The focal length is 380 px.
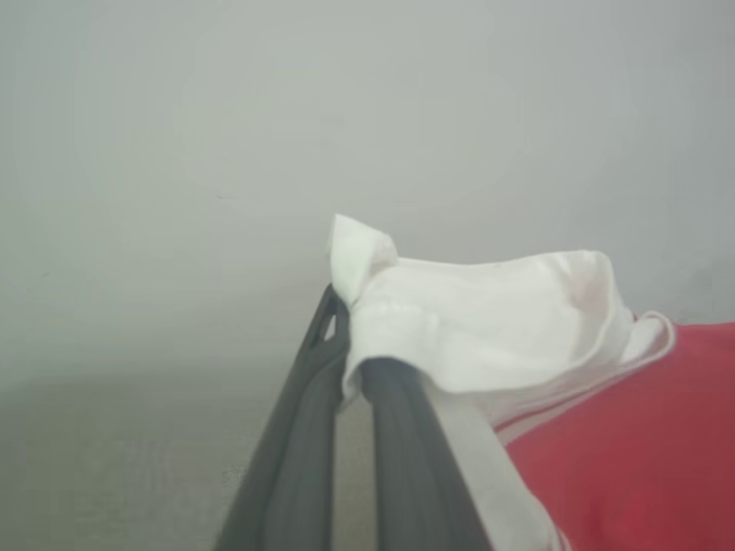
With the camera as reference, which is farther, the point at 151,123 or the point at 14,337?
the point at 14,337

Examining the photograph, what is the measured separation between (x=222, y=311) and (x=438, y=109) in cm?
38.3

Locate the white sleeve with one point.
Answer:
(492, 321)

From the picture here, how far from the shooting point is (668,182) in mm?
517

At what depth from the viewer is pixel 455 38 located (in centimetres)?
39.6

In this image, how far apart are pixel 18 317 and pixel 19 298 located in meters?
0.026

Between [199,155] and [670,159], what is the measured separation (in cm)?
61.1

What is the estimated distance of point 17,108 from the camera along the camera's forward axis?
378mm

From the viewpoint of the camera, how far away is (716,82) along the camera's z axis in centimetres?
44.6

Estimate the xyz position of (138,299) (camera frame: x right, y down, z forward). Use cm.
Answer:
(-30.6, 3.2, 49.9)

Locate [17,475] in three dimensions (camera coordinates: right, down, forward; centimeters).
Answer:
(-28.0, 16.1, 29.0)

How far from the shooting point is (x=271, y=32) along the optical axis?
14.72 inches

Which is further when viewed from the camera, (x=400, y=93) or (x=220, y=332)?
(x=220, y=332)

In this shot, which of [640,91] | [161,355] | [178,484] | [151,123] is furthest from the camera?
[161,355]

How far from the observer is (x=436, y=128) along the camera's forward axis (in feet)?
1.444

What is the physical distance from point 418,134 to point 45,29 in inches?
15.64

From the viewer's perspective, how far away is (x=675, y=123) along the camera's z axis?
475 mm

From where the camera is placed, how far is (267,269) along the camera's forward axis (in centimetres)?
50.1
